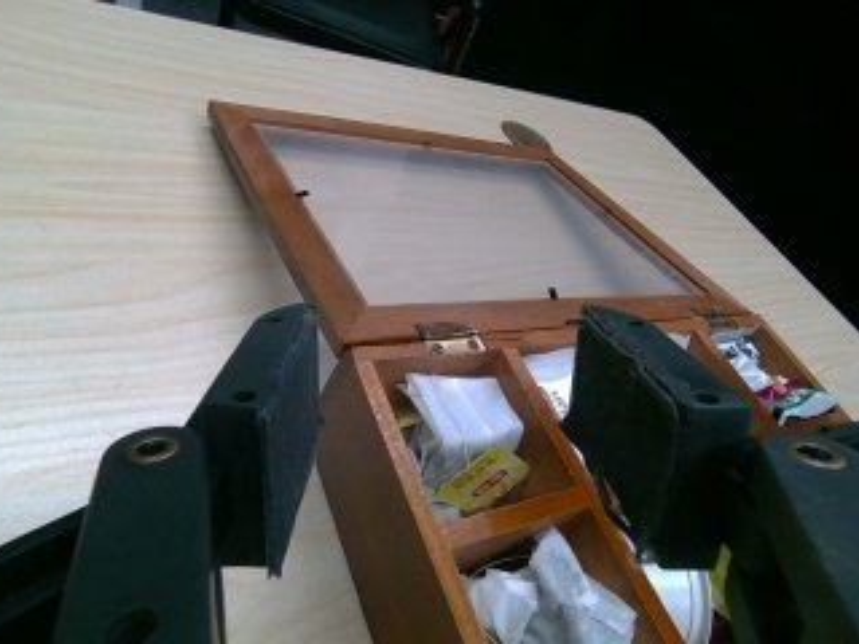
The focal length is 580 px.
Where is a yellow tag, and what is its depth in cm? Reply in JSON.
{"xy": [497, 470], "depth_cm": 19.4}
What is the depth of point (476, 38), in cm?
144.2
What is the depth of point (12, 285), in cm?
21.1
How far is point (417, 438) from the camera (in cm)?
19.8
